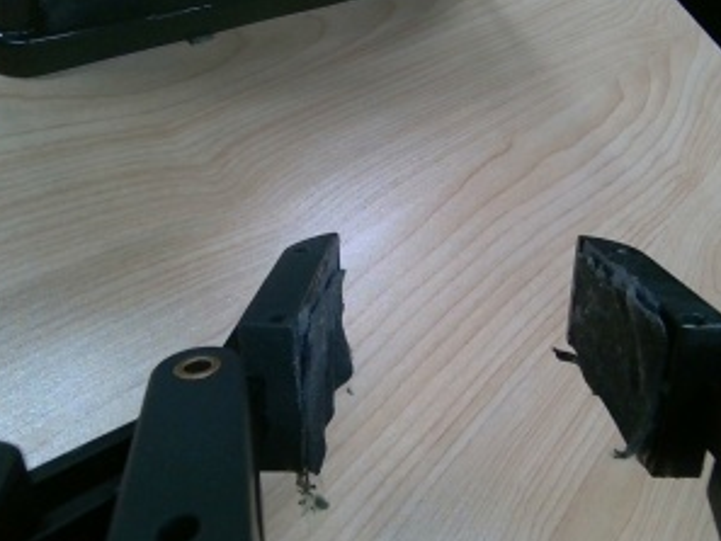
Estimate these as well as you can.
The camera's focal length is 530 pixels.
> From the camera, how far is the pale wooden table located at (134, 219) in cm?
16.2 cm
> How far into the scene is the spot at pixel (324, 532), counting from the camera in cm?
14.3 cm
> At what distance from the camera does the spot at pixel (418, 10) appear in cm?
27.1 cm
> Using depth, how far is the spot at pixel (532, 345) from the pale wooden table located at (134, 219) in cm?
14.6 cm
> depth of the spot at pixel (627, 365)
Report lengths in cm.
8.3 cm
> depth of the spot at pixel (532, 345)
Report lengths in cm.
20.0 cm
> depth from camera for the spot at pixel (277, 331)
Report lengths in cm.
7.4 cm
